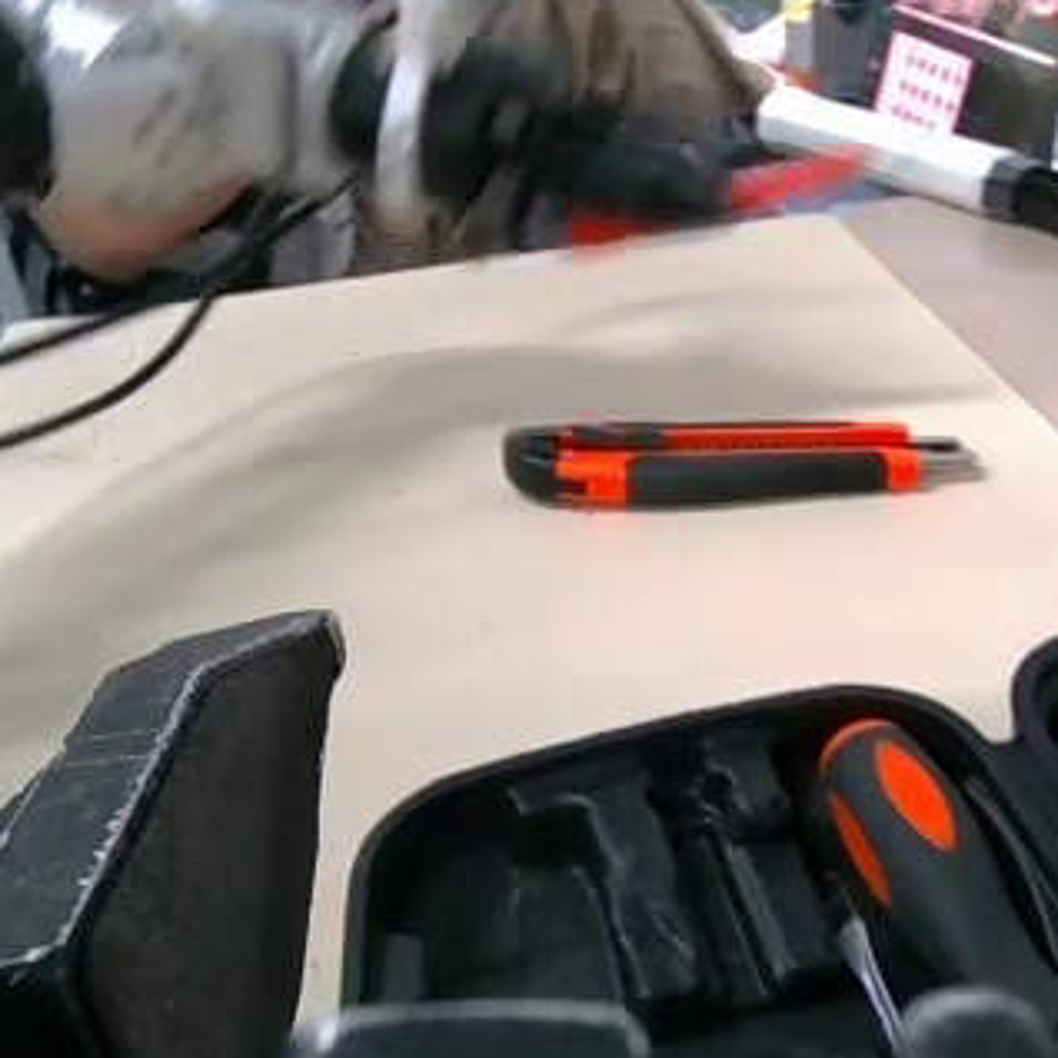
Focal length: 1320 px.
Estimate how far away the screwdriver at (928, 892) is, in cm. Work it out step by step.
Real size ≈ 2.6 cm
Opposite edges: (877, 923), (992, 856)
Size in the image = √((992 - 877)² + (923 - 856)²) = 133 px
Depth = focal length × real size / size in the image = 1320 × 2.6 / 133 = 25.8 cm
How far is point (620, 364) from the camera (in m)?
0.514
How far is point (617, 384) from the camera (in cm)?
49.9
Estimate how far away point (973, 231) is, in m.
0.620
